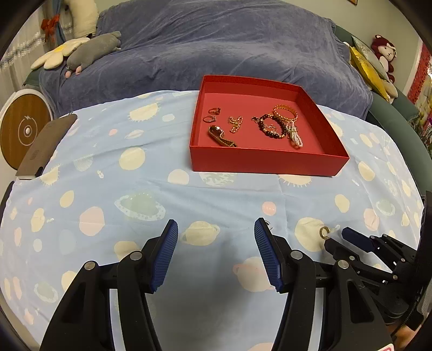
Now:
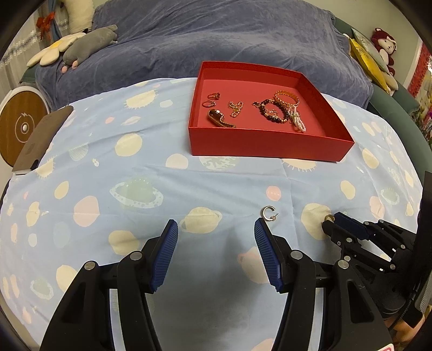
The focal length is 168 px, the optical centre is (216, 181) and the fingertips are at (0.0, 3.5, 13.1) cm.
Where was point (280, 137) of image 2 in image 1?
[277, 155]
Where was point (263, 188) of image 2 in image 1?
[259, 203]
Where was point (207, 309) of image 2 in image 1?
[204, 315]
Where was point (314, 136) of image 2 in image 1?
[309, 154]
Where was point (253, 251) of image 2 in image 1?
[248, 262]
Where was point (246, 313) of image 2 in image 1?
[239, 319]
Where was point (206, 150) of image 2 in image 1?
[206, 166]
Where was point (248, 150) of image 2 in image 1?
[246, 167]
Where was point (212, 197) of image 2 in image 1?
[211, 211]
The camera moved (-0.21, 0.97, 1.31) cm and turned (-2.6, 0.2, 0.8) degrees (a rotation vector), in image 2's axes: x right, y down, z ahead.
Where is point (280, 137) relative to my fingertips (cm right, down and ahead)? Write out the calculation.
In image 1: (277, 155)
Lens distortion: small
Without the rotation = (277, 155) rotated by (2.6, -0.2, -0.8) degrees = (276, 146)
Shift in y = 146 − 137 = 9 px, too small to triangulate
Depth ≈ 18.8 cm
Right of the camera ≈ 7.7 cm
Down from the camera ≈ -5.3 cm
From the fingertips = (right, down, depth) − fingertips = (7.7, -5.3, 18.8) − (0.0, 3.5, 13.1) = (7.7, -8.8, 5.7) cm
Between the fingers? no
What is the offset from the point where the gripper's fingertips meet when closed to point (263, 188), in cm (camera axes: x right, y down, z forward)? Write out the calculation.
In image 1: (259, 203)
Lens distortion: small
Without the rotation = (259, 203) rotated by (2.6, -0.2, -0.8) degrees = (258, 195)
Shift in y = 195 − 188 = 7 px, too small to triangulate
Depth ≈ 19.8 cm
Right of the camera = (x − centre x) × depth / focal length = (263 − 216) × 19.8 / 168 = 5.5 cm
Down from the camera = (y − centre y) × depth / focal length = (188 − 181) × 19.8 / 168 = 0.8 cm
From the fingertips = (right, down, depth) − fingertips = (5.5, 0.8, 19.8) − (0.0, 3.5, 13.1) = (5.5, -2.7, 6.7) cm
Between the fingers? no
